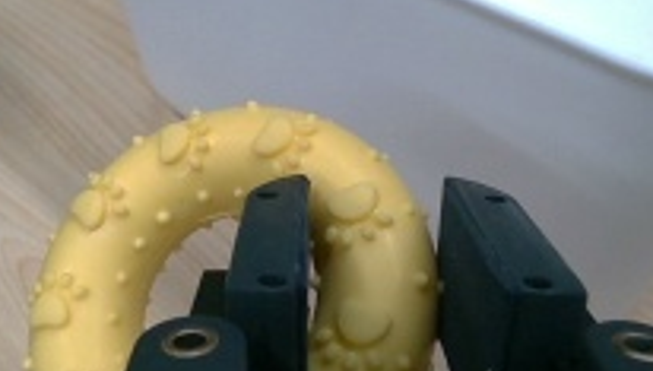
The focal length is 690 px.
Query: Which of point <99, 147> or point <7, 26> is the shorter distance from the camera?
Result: Point <99, 147>.
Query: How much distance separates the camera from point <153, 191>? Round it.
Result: 12 cm.
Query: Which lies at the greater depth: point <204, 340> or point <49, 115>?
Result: Point <49, 115>.
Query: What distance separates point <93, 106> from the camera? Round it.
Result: 34 cm.
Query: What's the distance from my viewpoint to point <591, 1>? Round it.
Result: 33 cm.
